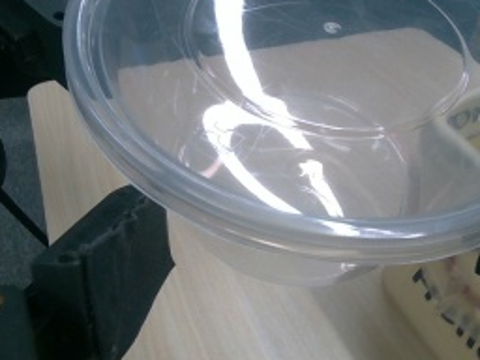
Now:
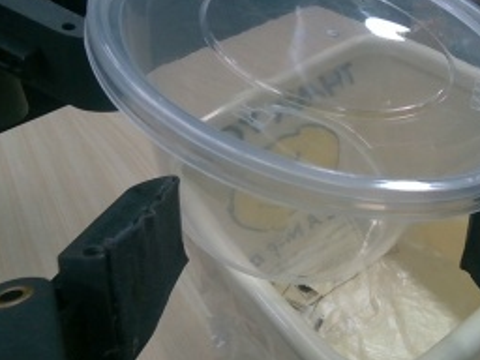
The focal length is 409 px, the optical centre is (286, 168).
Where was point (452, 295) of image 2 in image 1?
out of view
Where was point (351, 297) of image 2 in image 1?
out of view
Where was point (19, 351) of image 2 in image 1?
on the gripper
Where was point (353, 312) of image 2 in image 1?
out of view
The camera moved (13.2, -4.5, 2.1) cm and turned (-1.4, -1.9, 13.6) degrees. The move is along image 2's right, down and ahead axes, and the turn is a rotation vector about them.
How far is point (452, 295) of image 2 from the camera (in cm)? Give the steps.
In image 1: out of view, so can't triangulate
Depth by eye ≈ 27.6 cm
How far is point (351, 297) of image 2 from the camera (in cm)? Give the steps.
In image 1: out of view, so can't triangulate
Depth by eye ≈ 28.2 cm
